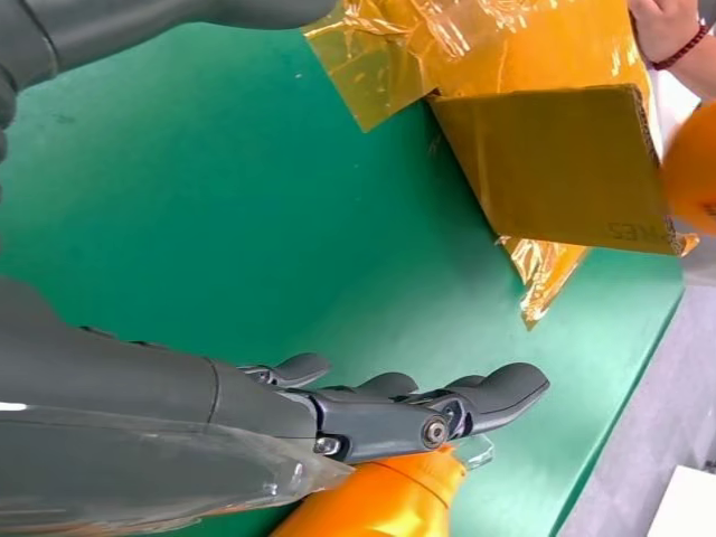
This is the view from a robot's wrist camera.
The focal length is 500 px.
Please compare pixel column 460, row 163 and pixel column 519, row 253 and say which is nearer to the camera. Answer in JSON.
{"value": "pixel column 460, row 163"}

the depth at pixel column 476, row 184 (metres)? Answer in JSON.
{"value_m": 0.331}

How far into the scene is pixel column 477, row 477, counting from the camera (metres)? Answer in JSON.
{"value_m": 0.397}

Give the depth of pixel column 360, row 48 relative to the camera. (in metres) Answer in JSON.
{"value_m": 0.279}

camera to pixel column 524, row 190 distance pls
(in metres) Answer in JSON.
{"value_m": 0.304}

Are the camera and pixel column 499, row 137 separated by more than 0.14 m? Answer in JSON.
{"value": true}

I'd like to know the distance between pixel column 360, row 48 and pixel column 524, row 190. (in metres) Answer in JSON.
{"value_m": 0.128}

